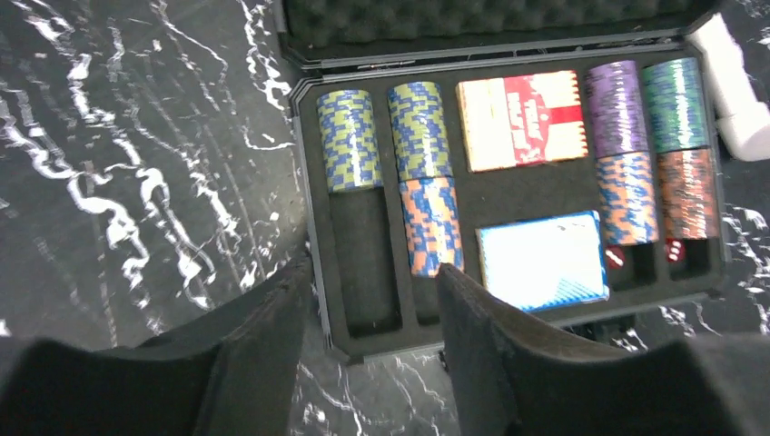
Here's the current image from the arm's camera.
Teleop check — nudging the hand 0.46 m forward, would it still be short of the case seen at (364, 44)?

no

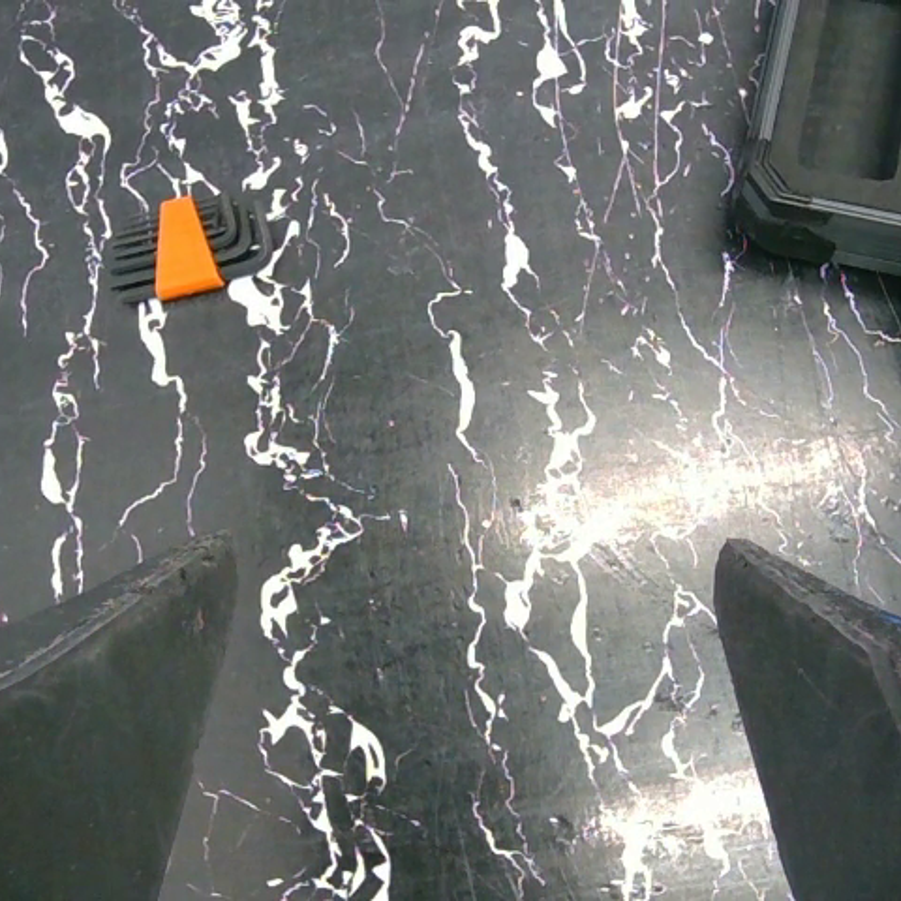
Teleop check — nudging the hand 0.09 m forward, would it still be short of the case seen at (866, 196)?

yes

